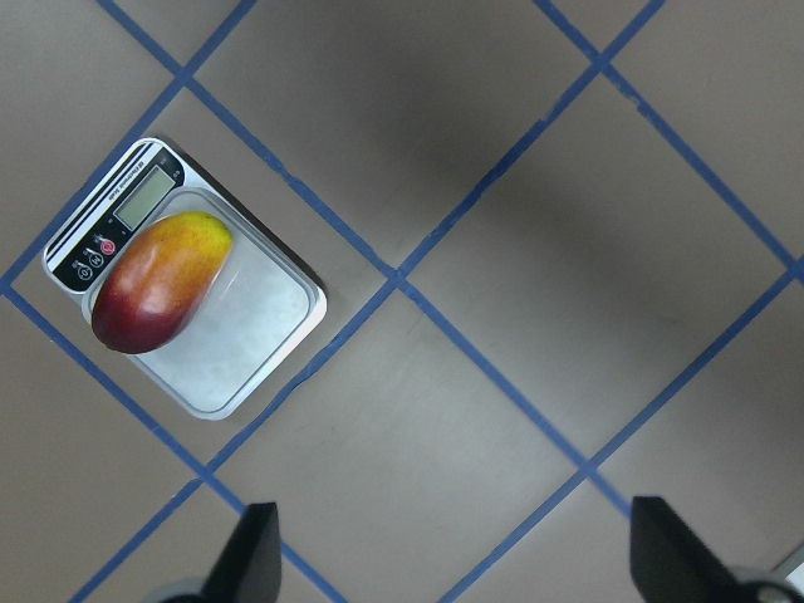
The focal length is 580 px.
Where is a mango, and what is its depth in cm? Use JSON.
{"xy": [152, 292], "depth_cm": 40.2}
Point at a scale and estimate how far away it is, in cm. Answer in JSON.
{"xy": [264, 304], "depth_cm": 46.2}
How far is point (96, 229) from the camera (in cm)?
47.0
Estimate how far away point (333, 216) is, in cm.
49.0
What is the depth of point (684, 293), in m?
0.49
